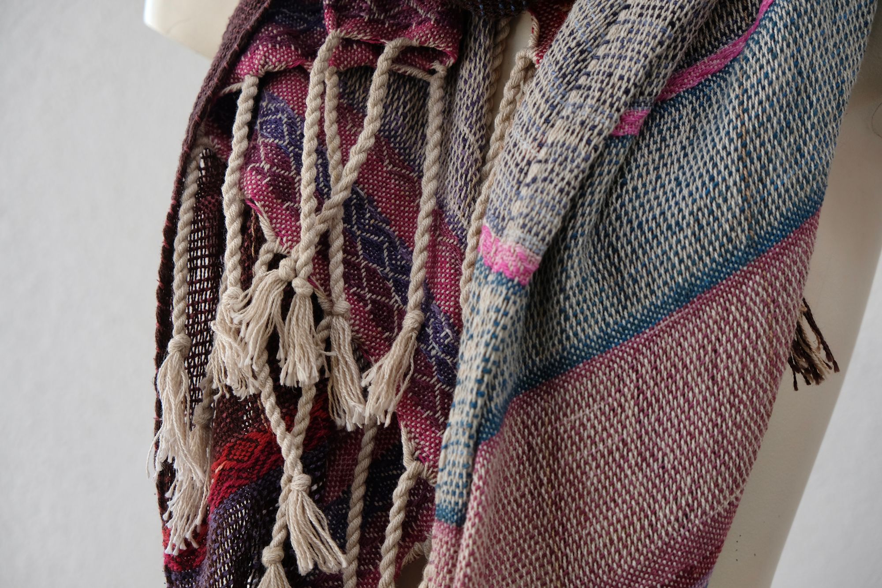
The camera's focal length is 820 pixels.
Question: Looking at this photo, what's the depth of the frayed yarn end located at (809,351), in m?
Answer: 0.417 m

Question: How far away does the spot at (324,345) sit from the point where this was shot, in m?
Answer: 0.427 m

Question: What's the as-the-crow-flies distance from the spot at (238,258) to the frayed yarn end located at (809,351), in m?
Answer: 0.300 m

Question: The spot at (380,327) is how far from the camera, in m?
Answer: 0.426 m

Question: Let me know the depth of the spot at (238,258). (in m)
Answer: 0.438 m

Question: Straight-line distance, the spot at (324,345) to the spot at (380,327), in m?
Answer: 0.031 m

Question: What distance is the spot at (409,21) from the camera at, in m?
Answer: 0.443 m

